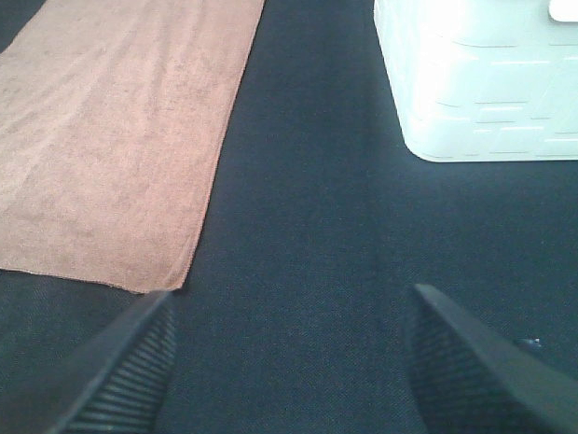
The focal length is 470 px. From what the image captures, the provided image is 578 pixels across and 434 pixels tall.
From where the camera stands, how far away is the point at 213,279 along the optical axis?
40.0 centimetres

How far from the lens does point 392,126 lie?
0.518m

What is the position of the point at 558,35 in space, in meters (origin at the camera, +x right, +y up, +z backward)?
(0.212, 0.143, -0.366)

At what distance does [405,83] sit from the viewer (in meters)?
0.478

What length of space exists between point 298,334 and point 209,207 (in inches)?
5.96

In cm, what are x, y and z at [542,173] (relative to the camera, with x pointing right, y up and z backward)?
(25.7, 4.5, -47.8)

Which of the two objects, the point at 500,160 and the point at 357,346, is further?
the point at 500,160

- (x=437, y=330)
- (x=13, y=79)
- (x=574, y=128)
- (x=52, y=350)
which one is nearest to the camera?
(x=437, y=330)

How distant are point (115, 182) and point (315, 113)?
0.229m

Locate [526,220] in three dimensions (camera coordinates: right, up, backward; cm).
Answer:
(22.2, -0.3, -44.1)

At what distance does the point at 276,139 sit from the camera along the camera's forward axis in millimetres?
503

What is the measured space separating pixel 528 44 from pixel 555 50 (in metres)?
0.025

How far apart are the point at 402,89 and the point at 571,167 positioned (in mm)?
189

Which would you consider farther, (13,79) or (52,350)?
(13,79)

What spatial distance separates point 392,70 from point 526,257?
0.850 feet

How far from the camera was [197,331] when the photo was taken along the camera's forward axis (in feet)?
1.221

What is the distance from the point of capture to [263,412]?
33.8 cm

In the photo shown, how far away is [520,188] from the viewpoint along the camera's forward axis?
1.527 ft

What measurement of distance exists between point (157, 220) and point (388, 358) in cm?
23.6

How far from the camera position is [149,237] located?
424mm

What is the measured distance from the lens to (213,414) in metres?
0.336

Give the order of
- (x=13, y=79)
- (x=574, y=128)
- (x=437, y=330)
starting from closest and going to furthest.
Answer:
(x=437, y=330)
(x=574, y=128)
(x=13, y=79)

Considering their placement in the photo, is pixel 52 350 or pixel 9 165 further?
pixel 9 165
